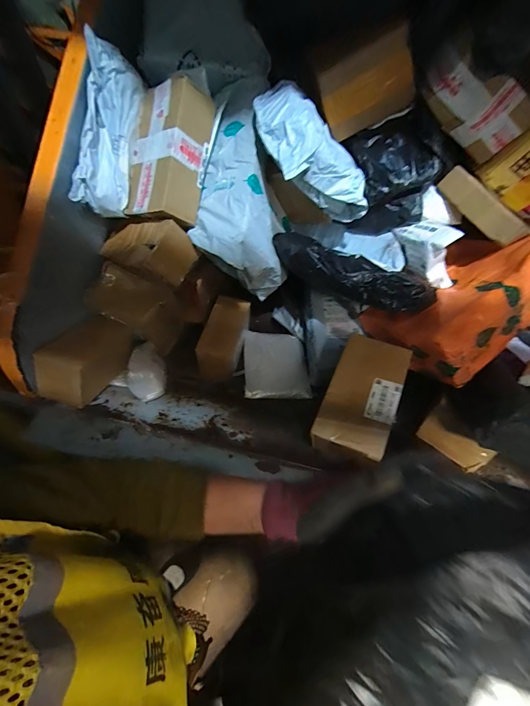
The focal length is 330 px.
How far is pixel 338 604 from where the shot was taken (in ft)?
0.869

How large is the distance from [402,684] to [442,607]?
0.197ft

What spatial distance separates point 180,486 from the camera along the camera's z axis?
1.115ft

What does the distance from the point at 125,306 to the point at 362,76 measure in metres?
0.537

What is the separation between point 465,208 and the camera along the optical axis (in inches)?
21.73

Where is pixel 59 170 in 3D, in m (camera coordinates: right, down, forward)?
(-0.312, -0.278, 0.499)

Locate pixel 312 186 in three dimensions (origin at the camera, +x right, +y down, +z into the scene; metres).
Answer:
(0.075, -0.263, 0.519)

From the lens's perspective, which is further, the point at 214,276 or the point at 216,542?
the point at 216,542

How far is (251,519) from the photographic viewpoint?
13.23 inches

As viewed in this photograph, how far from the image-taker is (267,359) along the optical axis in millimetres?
735

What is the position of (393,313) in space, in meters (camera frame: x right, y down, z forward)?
(0.230, -0.070, 0.588)

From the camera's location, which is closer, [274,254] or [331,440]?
[331,440]

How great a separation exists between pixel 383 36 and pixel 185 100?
29.0 cm

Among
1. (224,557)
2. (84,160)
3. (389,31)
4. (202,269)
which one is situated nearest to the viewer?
(389,31)

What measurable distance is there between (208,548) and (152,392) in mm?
806

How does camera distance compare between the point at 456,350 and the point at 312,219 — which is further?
the point at 312,219

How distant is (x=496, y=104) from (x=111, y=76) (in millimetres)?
572

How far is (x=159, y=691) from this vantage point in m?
0.245

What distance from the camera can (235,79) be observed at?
21.61 inches

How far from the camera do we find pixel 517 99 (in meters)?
0.475

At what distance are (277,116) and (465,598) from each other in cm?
58.5

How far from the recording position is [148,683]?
0.784ft

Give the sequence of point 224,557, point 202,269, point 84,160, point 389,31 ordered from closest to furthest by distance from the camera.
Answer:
point 389,31 < point 84,160 < point 202,269 < point 224,557
